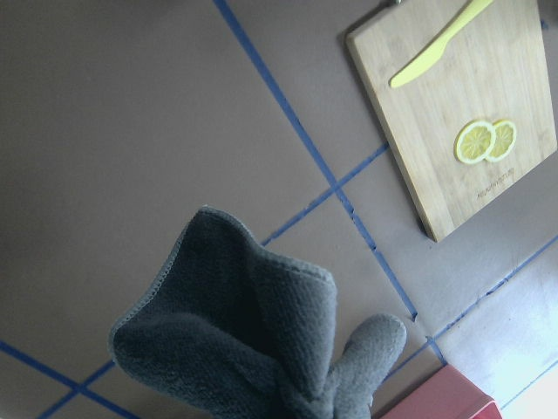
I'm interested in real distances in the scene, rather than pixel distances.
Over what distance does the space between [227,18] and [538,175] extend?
0.540 meters

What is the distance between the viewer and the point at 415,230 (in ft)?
1.927

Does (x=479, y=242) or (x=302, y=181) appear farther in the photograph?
(x=479, y=242)

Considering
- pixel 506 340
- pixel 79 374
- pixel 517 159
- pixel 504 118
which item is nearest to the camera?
pixel 79 374

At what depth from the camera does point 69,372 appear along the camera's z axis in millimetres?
470

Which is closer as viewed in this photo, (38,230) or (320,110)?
(38,230)

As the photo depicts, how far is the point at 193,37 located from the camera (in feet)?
1.227

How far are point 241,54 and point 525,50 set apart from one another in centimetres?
36.6

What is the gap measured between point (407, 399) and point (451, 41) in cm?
61.9

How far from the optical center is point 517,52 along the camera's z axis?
50.2cm

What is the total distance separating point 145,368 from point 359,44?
1.266 ft

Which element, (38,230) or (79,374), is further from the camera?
(79,374)

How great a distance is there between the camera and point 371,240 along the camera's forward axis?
0.564m

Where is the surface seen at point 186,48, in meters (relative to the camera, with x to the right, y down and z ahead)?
(-0.086, -0.151, 0.375)

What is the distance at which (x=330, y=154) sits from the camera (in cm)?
48.1

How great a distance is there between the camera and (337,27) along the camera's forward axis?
421 millimetres

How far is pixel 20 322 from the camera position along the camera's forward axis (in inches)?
16.72

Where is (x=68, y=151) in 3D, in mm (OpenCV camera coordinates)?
(-195, -56, 374)

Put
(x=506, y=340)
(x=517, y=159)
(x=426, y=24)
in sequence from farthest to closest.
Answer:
(x=506, y=340) → (x=517, y=159) → (x=426, y=24)

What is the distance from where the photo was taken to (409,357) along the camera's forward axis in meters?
0.714

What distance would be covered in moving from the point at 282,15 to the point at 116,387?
0.471 meters

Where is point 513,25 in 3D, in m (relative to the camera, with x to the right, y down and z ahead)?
(0.281, -0.223, 0.483)

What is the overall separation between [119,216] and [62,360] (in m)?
0.188
